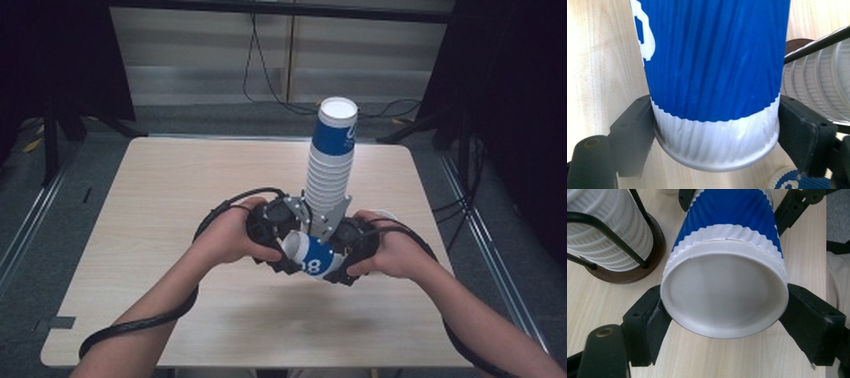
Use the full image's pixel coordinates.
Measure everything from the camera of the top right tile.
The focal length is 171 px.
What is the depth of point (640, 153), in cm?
7.2
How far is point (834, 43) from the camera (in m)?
0.112
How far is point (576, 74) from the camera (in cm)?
18.4
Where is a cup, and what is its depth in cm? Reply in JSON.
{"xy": [714, 79], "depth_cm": 5.7}
